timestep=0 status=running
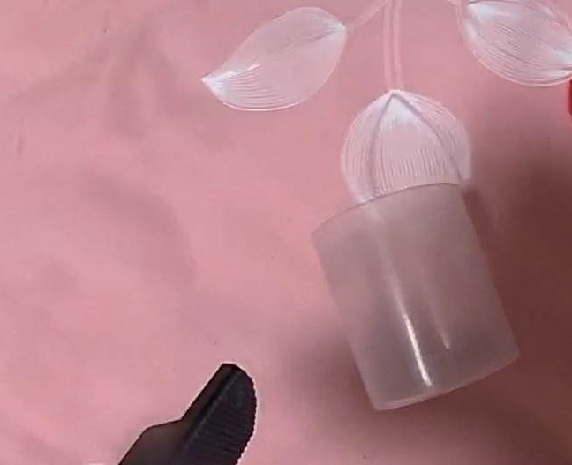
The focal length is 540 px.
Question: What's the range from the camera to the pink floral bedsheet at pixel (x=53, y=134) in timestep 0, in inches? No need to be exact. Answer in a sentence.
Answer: It's about 10 inches away.

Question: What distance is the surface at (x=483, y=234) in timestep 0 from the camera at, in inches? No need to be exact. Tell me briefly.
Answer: Looks like 7 inches.

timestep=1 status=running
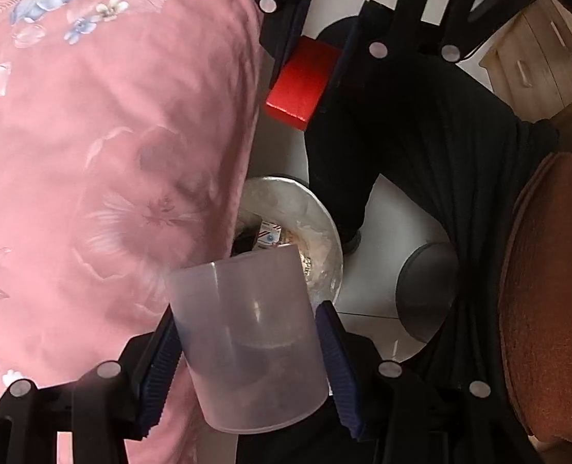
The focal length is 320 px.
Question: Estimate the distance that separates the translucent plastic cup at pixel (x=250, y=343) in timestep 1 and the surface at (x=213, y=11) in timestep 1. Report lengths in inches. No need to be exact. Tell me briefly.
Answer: Somewhere around 13 inches.

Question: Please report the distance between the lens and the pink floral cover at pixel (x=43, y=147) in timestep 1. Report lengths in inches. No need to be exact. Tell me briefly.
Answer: Depth: 8 inches.

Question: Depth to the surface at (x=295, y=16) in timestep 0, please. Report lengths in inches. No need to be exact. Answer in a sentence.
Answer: I'd estimate 9 inches.

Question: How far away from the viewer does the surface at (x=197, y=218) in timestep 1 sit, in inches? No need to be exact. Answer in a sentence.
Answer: That's 11 inches.

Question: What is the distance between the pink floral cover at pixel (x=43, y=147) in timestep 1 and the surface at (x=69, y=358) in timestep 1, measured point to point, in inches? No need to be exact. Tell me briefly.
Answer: Roughly 7 inches in a straight line.

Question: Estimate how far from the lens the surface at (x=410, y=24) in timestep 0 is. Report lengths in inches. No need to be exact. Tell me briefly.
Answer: 8 inches.

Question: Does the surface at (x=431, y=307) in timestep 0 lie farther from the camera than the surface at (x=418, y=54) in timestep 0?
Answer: no

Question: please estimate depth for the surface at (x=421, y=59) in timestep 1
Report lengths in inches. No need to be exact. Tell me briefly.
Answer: About 12 inches.

